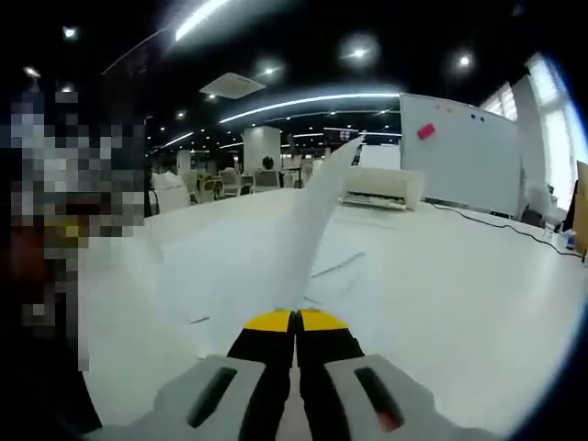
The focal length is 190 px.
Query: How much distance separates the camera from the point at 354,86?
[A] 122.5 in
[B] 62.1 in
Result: A
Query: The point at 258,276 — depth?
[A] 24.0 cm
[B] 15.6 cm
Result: A
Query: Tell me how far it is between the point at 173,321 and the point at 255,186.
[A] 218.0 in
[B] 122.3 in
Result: B
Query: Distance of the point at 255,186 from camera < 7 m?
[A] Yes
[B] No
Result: A
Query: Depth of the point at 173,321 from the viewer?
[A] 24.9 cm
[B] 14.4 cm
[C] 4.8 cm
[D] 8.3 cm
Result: B
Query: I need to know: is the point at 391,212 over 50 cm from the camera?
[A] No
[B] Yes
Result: B
